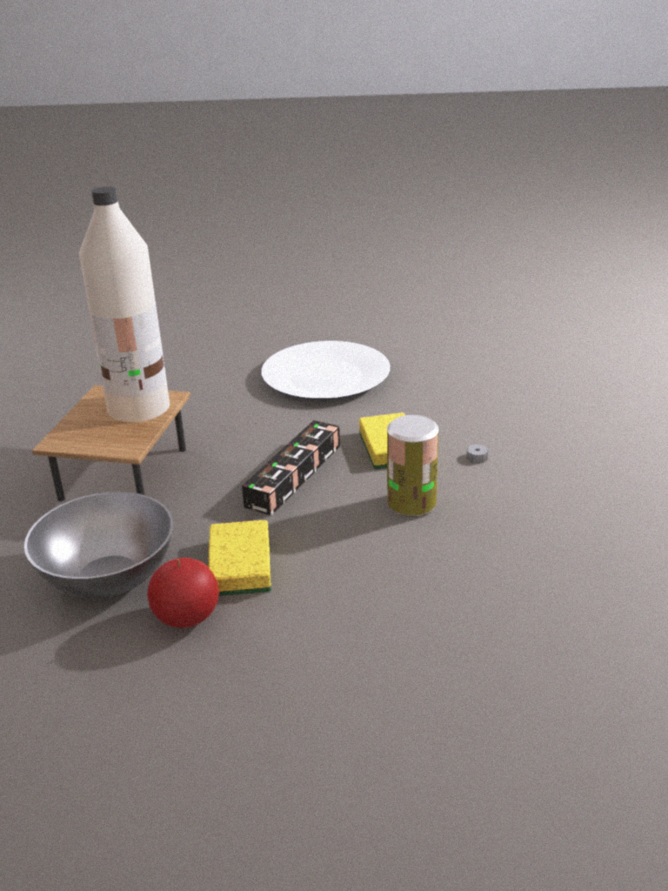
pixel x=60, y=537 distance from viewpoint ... 1.2 meters
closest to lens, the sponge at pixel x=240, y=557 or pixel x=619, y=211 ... The sponge at pixel x=240, y=557
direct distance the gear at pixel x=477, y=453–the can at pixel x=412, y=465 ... 0.2 meters
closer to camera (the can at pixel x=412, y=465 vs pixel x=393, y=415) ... The can at pixel x=412, y=465
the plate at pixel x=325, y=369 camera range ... 1.6 meters
